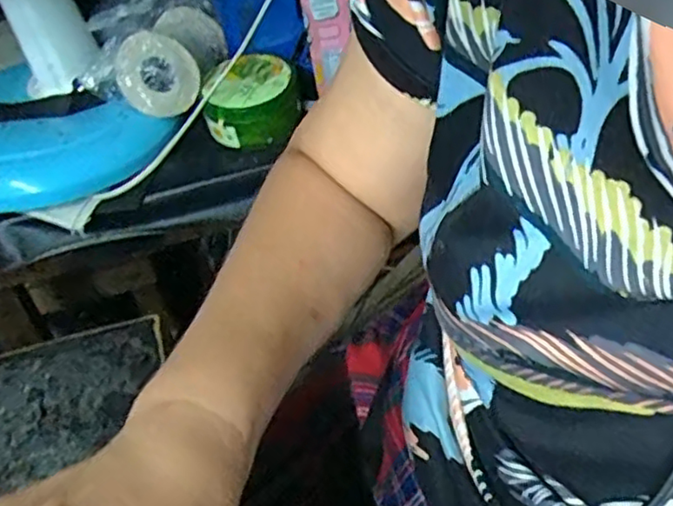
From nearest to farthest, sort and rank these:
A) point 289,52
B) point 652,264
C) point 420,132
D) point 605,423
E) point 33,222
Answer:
1. point 652,264
2. point 605,423
3. point 420,132
4. point 33,222
5. point 289,52

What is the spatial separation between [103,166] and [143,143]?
0.047m

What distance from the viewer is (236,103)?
0.644 m

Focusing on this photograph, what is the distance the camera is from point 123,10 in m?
0.693

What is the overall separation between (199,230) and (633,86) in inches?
21.60

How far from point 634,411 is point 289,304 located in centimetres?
15.3

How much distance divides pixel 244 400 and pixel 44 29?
1.889ft

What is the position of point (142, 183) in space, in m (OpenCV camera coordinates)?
(-0.195, -0.070, 0.644)

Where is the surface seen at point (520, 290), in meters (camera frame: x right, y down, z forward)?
(0.066, 0.014, 0.230)

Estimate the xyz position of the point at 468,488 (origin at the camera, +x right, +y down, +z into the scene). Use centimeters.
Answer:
(6.5, 11.6, 31.6)

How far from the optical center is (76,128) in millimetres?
660

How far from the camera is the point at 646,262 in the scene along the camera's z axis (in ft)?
0.645

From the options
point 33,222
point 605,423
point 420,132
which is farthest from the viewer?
point 33,222

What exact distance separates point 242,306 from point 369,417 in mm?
209

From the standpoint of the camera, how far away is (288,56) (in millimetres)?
724

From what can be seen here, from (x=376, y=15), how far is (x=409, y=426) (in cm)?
21.6

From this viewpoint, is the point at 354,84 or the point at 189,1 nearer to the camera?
the point at 354,84

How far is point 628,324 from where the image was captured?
0.682ft

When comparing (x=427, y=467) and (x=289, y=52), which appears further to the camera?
(x=289, y=52)

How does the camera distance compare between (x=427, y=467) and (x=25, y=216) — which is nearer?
(x=427, y=467)

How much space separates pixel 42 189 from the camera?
2.078 ft

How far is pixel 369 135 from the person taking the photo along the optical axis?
12.75 inches

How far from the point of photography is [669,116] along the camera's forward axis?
0.179 metres
